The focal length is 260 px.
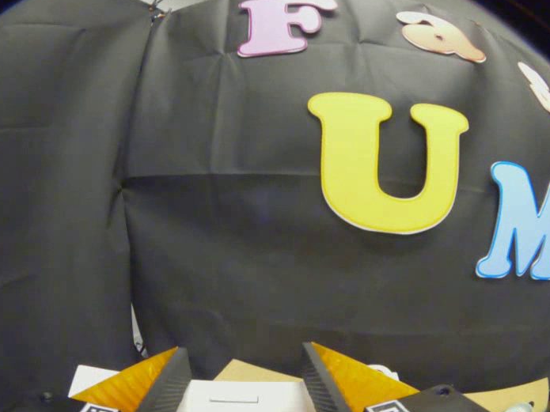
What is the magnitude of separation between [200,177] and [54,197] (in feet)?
1.27

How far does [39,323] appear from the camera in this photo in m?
0.35

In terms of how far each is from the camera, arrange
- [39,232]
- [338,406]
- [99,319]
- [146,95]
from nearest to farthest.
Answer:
[338,406] → [39,232] → [99,319] → [146,95]

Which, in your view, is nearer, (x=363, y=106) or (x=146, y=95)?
(x=363, y=106)

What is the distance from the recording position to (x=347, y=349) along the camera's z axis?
554mm

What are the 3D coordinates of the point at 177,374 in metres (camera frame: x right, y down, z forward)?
(-0.050, 0.101, 0.099)

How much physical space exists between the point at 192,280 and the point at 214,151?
15.81 inches

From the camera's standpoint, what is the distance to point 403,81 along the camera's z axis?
1.573ft

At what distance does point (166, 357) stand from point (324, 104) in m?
0.57

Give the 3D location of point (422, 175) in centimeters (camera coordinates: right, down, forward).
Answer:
(32.7, -8.6, 49.2)

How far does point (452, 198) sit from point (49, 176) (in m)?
0.93

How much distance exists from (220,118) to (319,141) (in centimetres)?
25.6

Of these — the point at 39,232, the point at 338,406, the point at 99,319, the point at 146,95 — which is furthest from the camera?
the point at 146,95

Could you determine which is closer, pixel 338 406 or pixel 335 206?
pixel 338 406

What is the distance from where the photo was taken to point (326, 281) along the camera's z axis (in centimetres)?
55.7

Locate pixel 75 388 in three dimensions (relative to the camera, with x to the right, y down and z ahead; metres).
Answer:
(-0.130, 0.133, 0.083)

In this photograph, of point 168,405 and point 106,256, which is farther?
point 106,256

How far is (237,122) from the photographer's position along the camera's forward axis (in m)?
0.59

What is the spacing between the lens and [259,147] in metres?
0.58

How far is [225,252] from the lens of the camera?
0.61 metres

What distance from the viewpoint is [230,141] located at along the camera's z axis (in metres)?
0.60

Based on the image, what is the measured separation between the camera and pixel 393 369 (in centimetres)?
51.9

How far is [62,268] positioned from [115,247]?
7.34 inches
